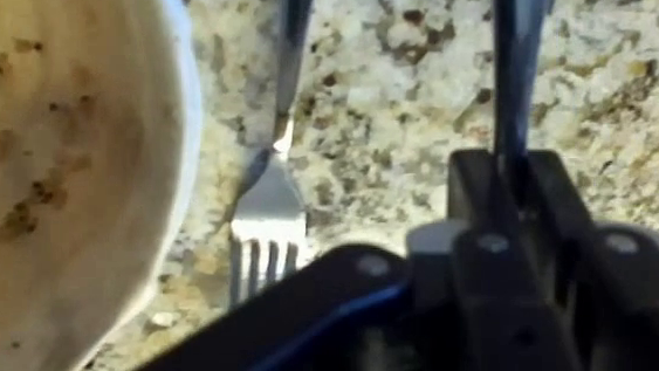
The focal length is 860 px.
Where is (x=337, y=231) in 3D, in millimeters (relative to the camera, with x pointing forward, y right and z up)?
(300, 3, -16)

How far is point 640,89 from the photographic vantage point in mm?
284

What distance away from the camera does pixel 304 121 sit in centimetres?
28.0

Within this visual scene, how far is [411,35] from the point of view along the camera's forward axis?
269 millimetres

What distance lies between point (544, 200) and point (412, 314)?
0.042 meters

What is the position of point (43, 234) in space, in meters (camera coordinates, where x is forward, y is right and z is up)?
(0.259, -0.085, -0.014)

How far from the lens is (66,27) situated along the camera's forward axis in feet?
0.815

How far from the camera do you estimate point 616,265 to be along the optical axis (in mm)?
123

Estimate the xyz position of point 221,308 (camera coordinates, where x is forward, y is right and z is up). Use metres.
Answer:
(0.311, -0.038, -0.044)

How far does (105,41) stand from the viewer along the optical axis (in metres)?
0.235

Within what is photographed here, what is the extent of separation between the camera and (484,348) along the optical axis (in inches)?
3.78

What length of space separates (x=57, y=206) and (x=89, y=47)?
49mm

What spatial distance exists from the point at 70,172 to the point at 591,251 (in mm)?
174

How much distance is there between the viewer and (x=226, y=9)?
10.28 inches

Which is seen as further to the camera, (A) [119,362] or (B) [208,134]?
(A) [119,362]

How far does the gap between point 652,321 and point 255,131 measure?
19.2 cm

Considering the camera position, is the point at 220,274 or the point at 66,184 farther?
the point at 220,274

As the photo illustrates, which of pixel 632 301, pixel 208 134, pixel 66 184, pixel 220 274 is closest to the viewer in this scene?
pixel 632 301

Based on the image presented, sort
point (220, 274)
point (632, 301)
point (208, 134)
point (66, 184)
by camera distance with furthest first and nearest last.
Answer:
point (220, 274) → point (208, 134) → point (66, 184) → point (632, 301)

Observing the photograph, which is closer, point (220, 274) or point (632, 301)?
point (632, 301)

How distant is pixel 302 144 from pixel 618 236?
164 millimetres

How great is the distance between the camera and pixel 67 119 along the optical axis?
25.9 centimetres

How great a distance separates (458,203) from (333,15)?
4.98 inches
